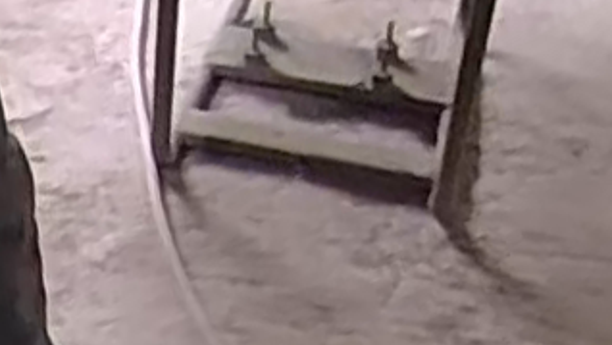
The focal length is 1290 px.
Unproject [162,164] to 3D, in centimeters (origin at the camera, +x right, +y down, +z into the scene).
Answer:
(-15.5, -0.8, 138.8)

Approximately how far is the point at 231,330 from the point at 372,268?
18.9 centimetres

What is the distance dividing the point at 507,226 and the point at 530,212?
92mm

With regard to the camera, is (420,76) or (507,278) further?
(420,76)

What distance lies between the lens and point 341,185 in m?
1.40

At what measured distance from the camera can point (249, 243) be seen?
1331 millimetres

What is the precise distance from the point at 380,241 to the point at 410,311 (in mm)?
105

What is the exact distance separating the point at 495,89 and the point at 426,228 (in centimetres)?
34.5

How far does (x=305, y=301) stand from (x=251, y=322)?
7.1cm

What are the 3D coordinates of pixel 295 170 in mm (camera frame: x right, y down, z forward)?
(-12, -2, 1428)

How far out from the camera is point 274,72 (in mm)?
1600

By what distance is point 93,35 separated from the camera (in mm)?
1643

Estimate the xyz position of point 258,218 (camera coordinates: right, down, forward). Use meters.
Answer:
(-0.050, 0.049, 1.360)

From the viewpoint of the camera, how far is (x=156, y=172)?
138.9cm

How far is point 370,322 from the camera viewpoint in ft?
4.04

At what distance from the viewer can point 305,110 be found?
154.8 centimetres

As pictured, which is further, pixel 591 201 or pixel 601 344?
pixel 591 201

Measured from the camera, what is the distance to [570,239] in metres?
1.44

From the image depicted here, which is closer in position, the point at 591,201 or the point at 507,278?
the point at 507,278

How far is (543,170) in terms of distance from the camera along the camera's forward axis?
1.53 meters

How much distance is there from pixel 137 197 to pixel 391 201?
0.895 ft
